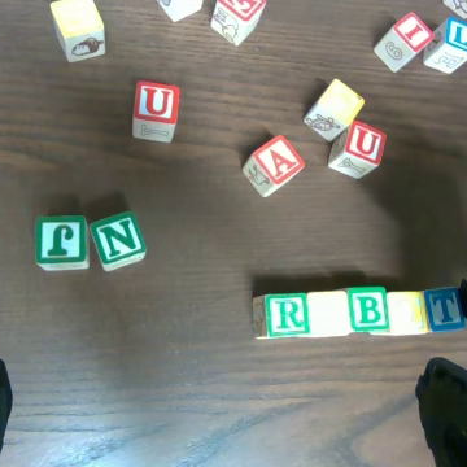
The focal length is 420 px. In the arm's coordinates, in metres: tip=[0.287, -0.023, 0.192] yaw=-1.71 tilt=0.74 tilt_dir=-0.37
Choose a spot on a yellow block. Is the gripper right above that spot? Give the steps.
Yellow block: pixel (341, 101)
Where the gripper would land: (147, 358)
Offset right in the picture ≈ 0.135 m
Offset up in the picture ≈ 0.191 m
Picture right, in the arm's axes = (cos(yaw), sin(yaw)) = (cos(-1.71), sin(-1.71)) = (-0.139, -0.990)
Picture up, in the arm's axes = (-sin(yaw), cos(yaw)) = (0.990, -0.139)
Move = offset right × picture right + offset up × picture up = 0.135 × (-0.139, -0.990) + 0.191 × (0.990, -0.139) = (0.170, -0.160) m
Goal = tip + move = (0.287, -0.023) + (0.170, -0.160) = (0.457, -0.183) m
Length of the move = √(0.170² + (-0.160)²) = 0.233 m
Lined up (within 0.02 m)? 0.233 ≥ 0.02, so no
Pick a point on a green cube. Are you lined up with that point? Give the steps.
Green cube: pixel (61, 240)
Where the gripper would land: (147, 358)
Offset right in the picture ≈ -0.058 m
Offset up in the picture ≈ 0.071 m
Picture right, in the arm's axes = (cos(yaw), sin(yaw)) = (cos(-1.71), sin(-1.71)) = (-0.139, -0.990)
Picture up, in the arm's axes = (-sin(yaw), cos(yaw)) = (0.990, -0.139)
Move = offset right × picture right + offset up × picture up = -0.058 × (-0.139, -0.990) + 0.071 × (0.990, -0.139) = (0.078, 0.048) m
Goal = tip + move = (0.287, -0.023) + (0.078, 0.048) = (0.365, 0.025) m
Length of the move = √(0.078² + 0.048²) = 0.092 m
Lined up (within 0.02 m)? 0.092 ≥ 0.02, so no
